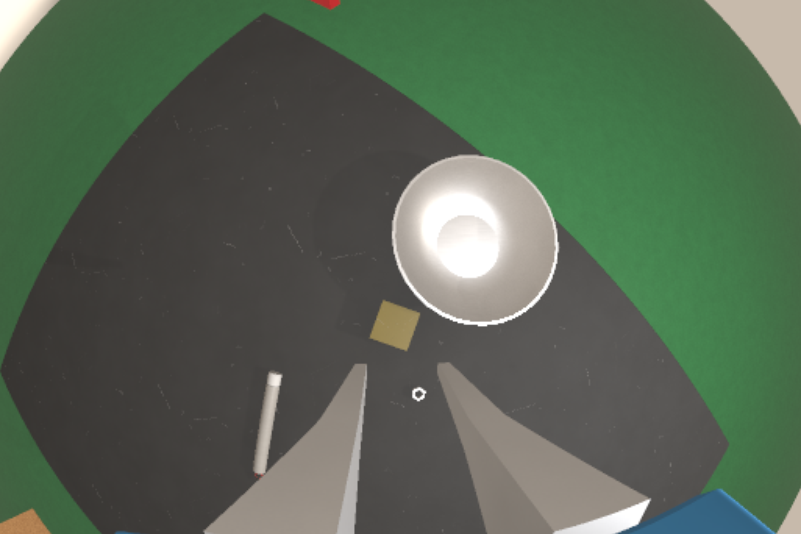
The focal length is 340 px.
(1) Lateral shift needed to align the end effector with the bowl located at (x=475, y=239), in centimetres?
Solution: Just about 9 cm to the right.
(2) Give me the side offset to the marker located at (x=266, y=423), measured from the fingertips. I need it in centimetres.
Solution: I'd say 13 cm to the left.
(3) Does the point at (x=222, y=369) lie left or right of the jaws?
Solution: Left, that's it.
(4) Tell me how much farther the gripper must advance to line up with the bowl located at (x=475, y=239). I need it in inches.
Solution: Still 8 in.
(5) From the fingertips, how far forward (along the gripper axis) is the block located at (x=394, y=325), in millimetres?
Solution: 170 mm from the fingertips.
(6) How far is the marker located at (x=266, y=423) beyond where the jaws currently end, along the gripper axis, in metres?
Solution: I'd say 0.15 m.
